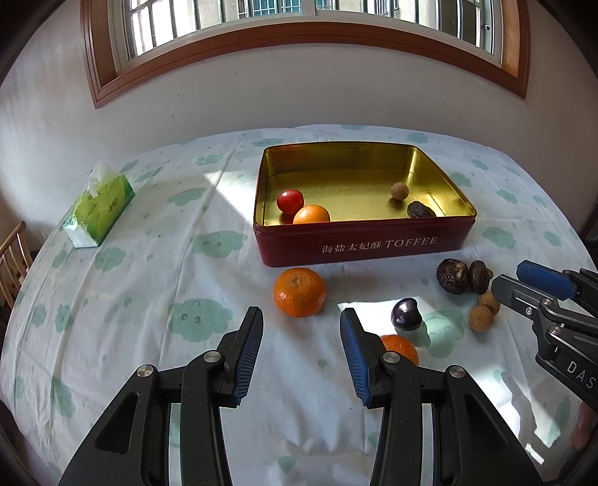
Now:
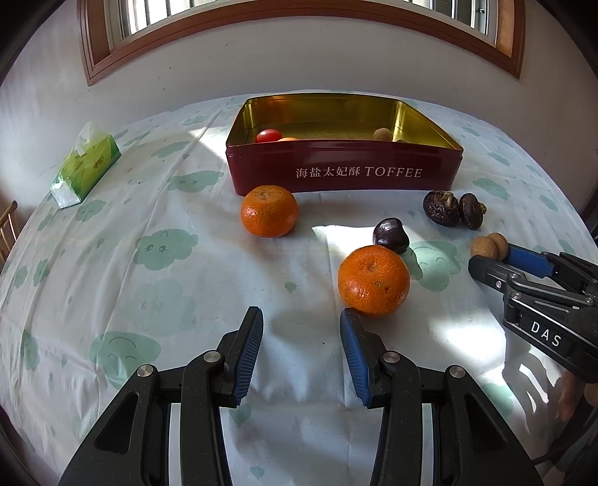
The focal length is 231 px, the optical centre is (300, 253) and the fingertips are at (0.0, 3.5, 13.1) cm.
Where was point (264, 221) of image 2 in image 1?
[298, 307]
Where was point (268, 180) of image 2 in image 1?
[296, 257]
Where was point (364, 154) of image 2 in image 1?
[384, 230]
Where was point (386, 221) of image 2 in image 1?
[403, 302]
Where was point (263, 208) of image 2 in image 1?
[297, 296]
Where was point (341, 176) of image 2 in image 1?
[363, 250]
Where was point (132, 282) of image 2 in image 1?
[171, 351]
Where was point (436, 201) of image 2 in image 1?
[448, 272]
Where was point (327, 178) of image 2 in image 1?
[350, 252]
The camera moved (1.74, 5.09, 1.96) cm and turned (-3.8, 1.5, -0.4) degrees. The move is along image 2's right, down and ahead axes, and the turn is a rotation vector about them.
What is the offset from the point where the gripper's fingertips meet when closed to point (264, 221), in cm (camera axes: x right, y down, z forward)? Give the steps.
Match in image 1: (298, 307)
Lens distortion: small
With the camera's turn undone = (298, 307) rotated by (3.8, -1.5, 0.4) degrees = (292, 291)
Parallax in y = 291 - 221 = 70 px
Pixels from centre = 291 - 253 = 38 px
Depth = (focal length * move down - pixels from centre * move ahead) / parallax = (231 * 5.09 - 38 * 1.96) / 70 = (1175.79 - 74.48) / 70 = 1101.31 / 70 = 15.7 cm
Right of the camera = (x - centre x) * depth / focal length = (264 - 300) * 15.7 / 231 = -2.4 cm
Down from the camera = (y - centre y) * depth / focal length = (221 - 253) * 15.7 / 231 = -2.2 cm
From the fingertips = (right, down, depth) - fingertips = (-2.4, -2.2, 15.7) - (0.0, 3.5, 13.1) = (-2.4, -5.7, 2.6) cm
Is that point where the fingertips would close? no
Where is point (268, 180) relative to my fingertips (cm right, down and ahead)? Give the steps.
Match in image 1: (296, 257)
Lens distortion: small
With the camera's turn undone = (296, 257) rotated by (3.8, -1.5, 0.4) degrees = (290, 242)
Parallax in y = 242 - 180 = 62 px
Pixels from centre = 242 - 253 = -11 px
Depth = (focal length * move down - pixels from centre * move ahead) / parallax = (231 * 5.09 - (-11) * 1.96) / 62 = (1175.79 - (-21.56)) / 62 = 1197.35 / 62 = 19.3 cm
Right of the camera ≈ -2.8 cm
Down from the camera ≈ -6.4 cm
From the fingertips = (right, down, depth) - fingertips = (-2.8, -6.4, 19.3) - (0.0, 3.5, 13.1) = (-2.8, -9.9, 6.2) cm
Is that point where the fingertips would close? no
